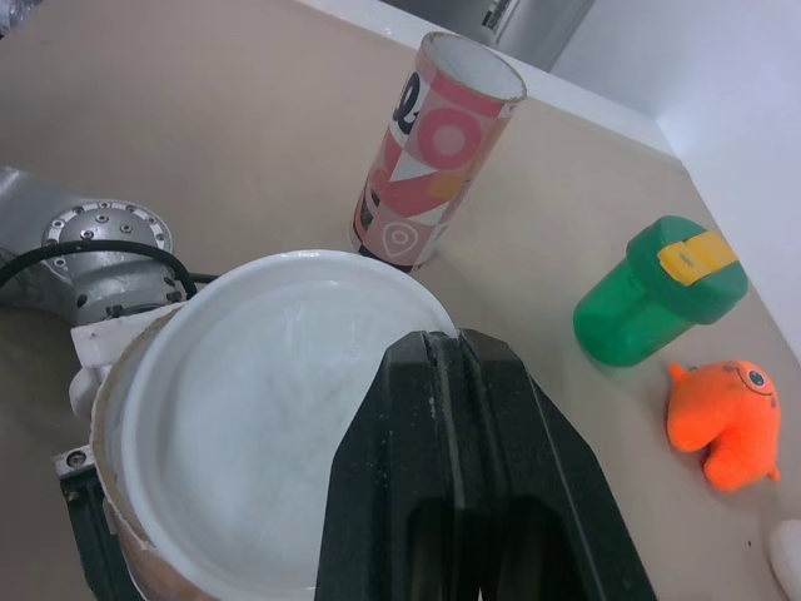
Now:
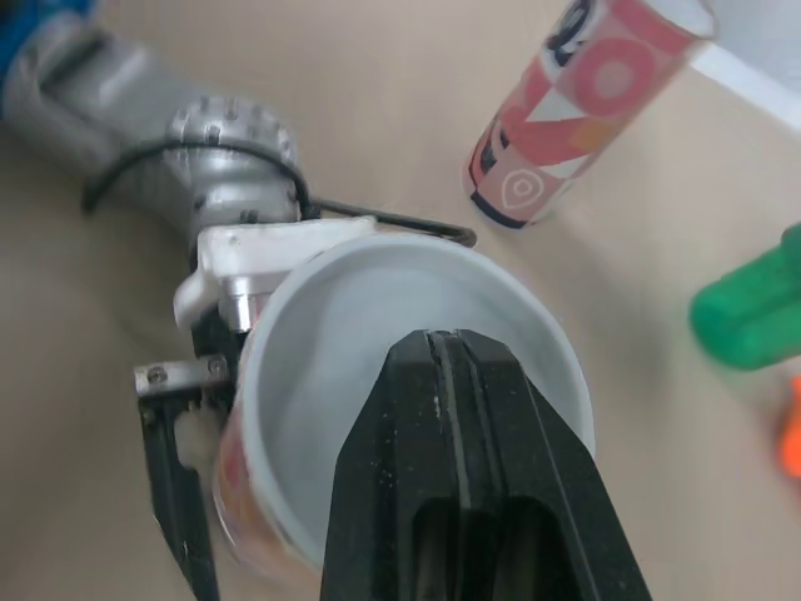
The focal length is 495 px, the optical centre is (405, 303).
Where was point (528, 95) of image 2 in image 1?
[387, 159]
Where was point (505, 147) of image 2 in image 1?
[377, 204]
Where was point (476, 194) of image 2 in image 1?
[362, 248]
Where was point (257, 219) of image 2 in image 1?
[144, 306]
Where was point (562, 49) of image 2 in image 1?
[404, 120]
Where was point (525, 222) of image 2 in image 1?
[411, 266]
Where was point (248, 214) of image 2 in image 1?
[135, 303]
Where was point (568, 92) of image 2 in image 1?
[416, 153]
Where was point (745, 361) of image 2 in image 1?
[625, 357]
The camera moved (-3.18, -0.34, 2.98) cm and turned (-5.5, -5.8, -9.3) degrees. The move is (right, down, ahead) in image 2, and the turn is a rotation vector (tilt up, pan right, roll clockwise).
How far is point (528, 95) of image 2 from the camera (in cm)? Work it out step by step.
Same point in image 1: (387, 159)
Lens distortion: small
With the camera's turn undone = (387, 159) rotated by (5.5, 5.8, 9.3) degrees = (466, 108)
Shift in x = 466 - 528 = -62 px
Pixels from centre = 466 - 405 = 61 px
Depth = (focal length · move right - pixels from centre · move ahead) / shift = (495 · (-3.18) - 61 · 2.98) / (-62) = (-1574.1 - 181.78) / (-62) = -1755.88 / (-62) = 28.3 cm
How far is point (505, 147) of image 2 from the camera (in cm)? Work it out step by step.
Same point in image 1: (377, 204)
Lens distortion: small
With the camera's turn undone = (377, 204) rotated by (5.5, 5.8, 9.3) degrees = (448, 154)
Shift in x = 448 - 505 = -57 px
Pixels from centre = 448 - 405 = 43 px
Depth = (focal length · move right - pixels from centre · move ahead) / shift = (495 · (-3.18) - 43 · 2.98) / (-57) = (-1574.1 - 128.14) / (-57) = -1702.24 / (-57) = 29.9 cm
